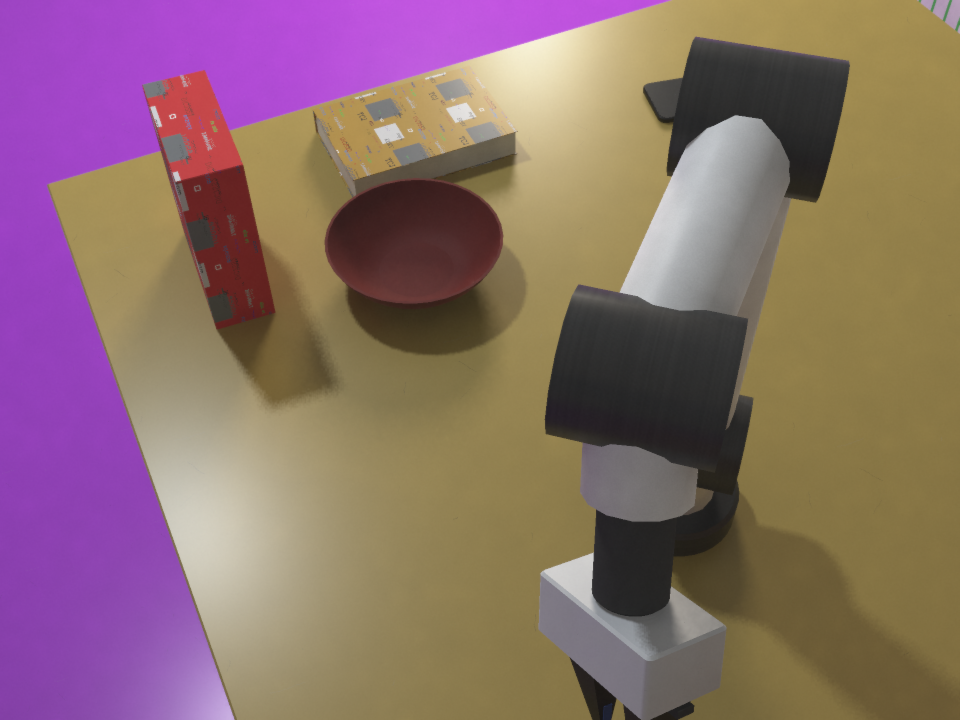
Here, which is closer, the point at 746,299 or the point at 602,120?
the point at 746,299

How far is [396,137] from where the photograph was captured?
4.381ft

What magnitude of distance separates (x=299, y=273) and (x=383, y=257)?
9.2 cm

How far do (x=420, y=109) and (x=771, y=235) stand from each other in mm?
712

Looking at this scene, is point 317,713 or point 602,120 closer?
point 317,713

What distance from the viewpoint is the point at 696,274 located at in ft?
2.006

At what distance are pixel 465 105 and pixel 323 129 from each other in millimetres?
170

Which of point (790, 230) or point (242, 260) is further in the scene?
point (790, 230)

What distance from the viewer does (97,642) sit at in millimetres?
1682

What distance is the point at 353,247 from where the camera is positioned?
1.240m

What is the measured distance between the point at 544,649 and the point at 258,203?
0.628 meters

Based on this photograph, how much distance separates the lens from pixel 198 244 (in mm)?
1102

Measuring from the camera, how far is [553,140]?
138.2 cm

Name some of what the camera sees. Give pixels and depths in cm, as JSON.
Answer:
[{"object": "bowl", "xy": [414, 242], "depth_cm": 126.7}]

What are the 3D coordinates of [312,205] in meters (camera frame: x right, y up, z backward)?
(-0.190, 0.176, -1.314)

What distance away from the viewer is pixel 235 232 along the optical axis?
110.8 centimetres

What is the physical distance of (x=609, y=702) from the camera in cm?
71.7

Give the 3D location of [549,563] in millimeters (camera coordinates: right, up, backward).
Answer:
(61, -179, -1015)
